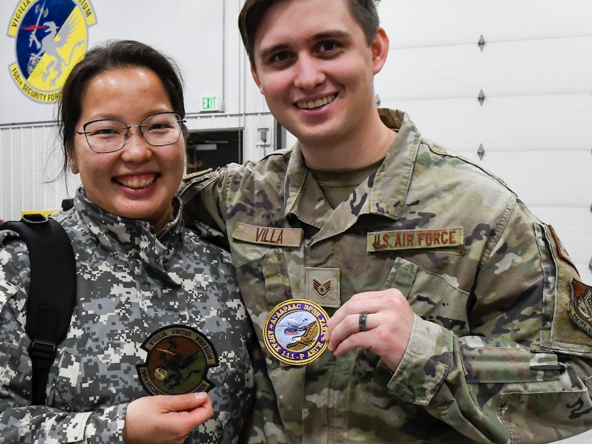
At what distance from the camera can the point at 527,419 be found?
1.31m

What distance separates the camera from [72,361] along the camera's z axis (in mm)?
1263

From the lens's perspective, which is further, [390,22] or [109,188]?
[390,22]

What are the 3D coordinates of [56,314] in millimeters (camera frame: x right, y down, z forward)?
(-479, 185, 1272)

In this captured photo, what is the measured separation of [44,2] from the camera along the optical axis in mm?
10754

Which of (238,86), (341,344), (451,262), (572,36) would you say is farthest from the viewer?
(238,86)

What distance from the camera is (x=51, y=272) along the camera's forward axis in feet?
4.27

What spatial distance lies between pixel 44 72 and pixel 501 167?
737 cm

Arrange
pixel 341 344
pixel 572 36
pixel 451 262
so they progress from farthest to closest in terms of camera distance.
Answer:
pixel 572 36, pixel 451 262, pixel 341 344

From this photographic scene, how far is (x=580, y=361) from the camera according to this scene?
4.40ft

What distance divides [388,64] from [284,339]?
7.79 m

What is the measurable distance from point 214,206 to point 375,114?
486 mm

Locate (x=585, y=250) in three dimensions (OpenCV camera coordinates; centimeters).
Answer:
(333, 34, 789)

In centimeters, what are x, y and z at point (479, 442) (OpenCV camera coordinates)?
(35, 43, 129)

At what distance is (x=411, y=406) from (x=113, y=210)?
2.52ft

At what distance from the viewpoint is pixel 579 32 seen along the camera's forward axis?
7.87 meters

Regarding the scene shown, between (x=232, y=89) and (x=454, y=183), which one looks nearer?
(x=454, y=183)

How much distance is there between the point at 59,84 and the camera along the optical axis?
10.2m

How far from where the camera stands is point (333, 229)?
1.49 m

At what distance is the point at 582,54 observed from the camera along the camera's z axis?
786 cm

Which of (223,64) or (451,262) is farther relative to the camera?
(223,64)

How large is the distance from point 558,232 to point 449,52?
2541 millimetres

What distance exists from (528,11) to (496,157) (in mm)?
1715
